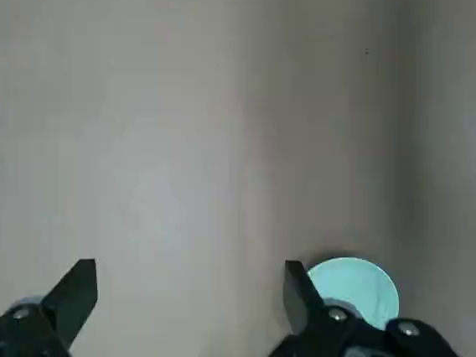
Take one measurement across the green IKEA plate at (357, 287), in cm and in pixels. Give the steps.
Real size ≈ 16.9 cm
Edges: (315, 265), (399, 307)
Apparent size = √((399 − 315)² + (307 − 265)²) = 94 px
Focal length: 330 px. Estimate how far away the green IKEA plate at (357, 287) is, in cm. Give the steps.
Distance from the camera = focal length × real size / apparent size = 330 × 16.9 / 94 = 59.3 cm
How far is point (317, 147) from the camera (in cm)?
58.1
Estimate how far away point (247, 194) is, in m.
0.597
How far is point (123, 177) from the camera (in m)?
0.601
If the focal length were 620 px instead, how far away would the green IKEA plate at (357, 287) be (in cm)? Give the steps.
Distance from the camera = focal length × real size / apparent size = 620 × 16.9 / 94 = 111.5 cm
